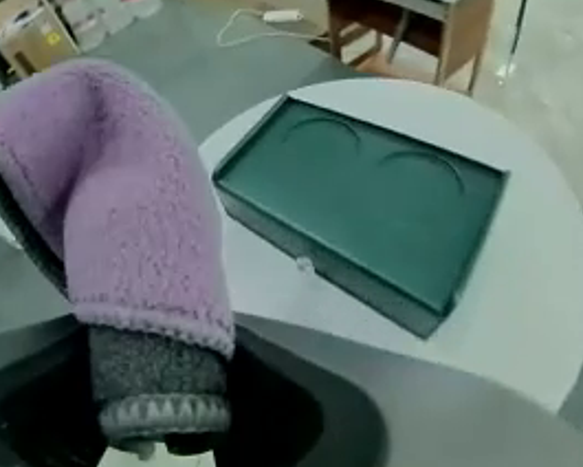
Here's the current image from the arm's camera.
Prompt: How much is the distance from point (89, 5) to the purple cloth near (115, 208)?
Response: around 281.5 centimeters

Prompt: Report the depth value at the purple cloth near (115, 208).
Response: around 7.5 centimeters

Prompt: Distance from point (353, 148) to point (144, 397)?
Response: around 30.9 centimeters

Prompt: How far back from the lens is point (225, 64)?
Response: around 160.1 centimeters

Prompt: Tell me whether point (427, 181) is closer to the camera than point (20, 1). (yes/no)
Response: yes

